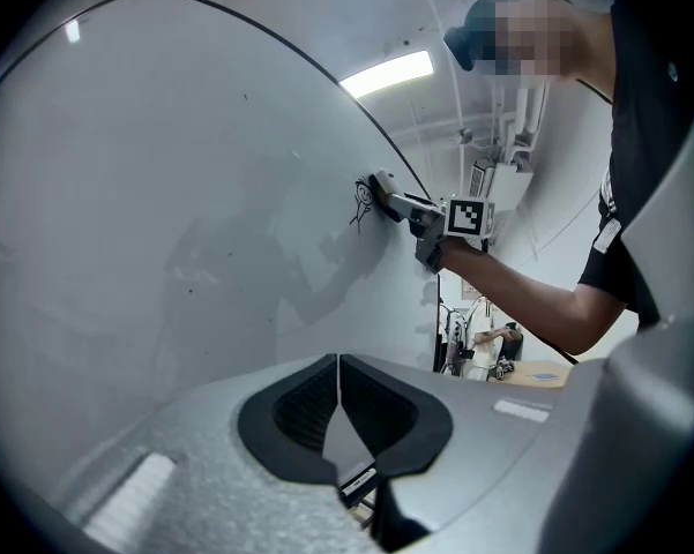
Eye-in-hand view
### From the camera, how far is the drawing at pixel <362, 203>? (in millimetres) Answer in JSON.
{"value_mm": 337}

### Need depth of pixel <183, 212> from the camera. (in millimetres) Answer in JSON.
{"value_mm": 126}

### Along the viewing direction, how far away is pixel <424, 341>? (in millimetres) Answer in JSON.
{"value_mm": 558}

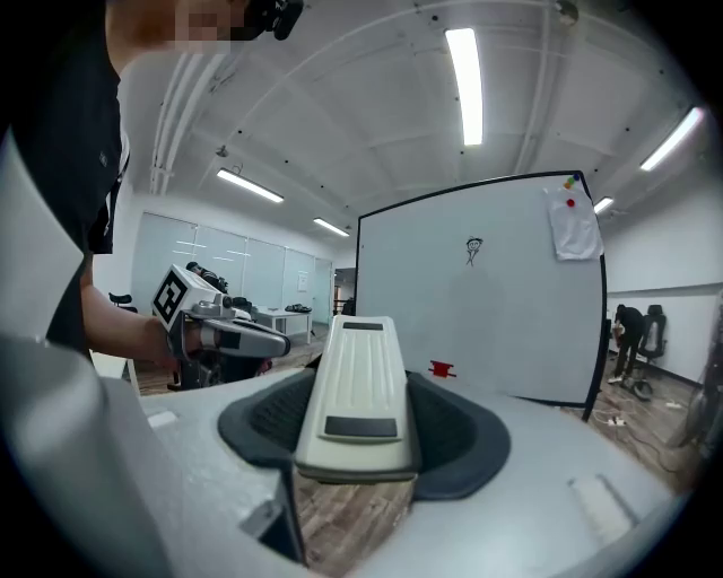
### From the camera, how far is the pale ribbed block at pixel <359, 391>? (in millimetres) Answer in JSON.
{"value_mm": 83}

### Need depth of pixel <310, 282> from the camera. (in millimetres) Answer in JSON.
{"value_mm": 5718}

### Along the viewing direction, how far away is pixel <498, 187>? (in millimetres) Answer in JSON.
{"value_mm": 611}

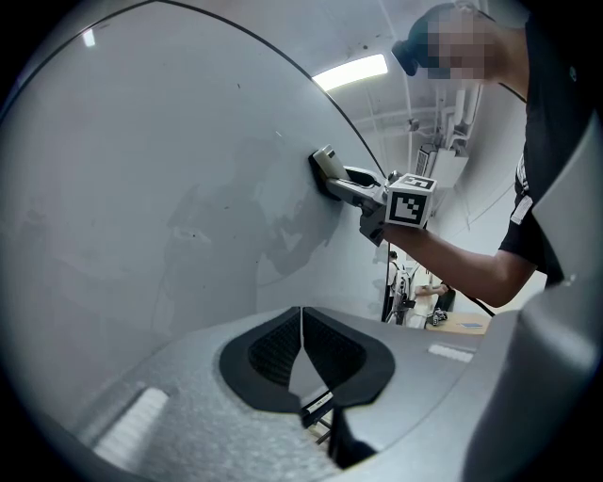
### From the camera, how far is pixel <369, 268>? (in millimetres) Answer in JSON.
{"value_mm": 484}

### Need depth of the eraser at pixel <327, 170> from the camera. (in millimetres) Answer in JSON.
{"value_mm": 260}

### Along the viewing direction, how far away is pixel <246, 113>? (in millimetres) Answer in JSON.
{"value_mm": 188}

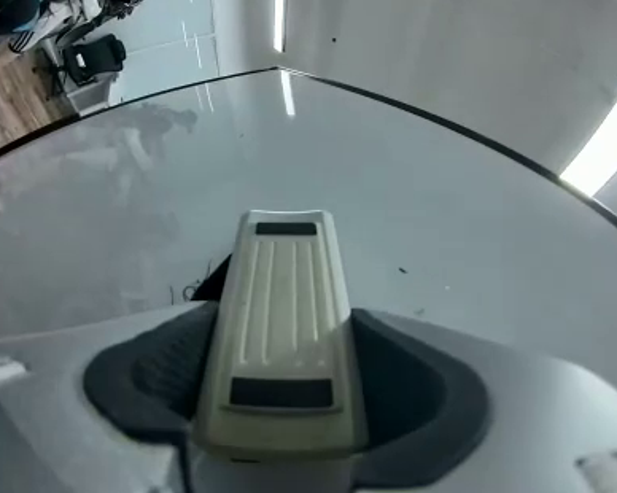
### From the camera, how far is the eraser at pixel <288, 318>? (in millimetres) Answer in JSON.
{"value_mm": 96}

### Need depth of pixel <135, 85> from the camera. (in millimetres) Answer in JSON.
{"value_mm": 2862}

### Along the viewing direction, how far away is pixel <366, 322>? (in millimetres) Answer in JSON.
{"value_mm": 89}

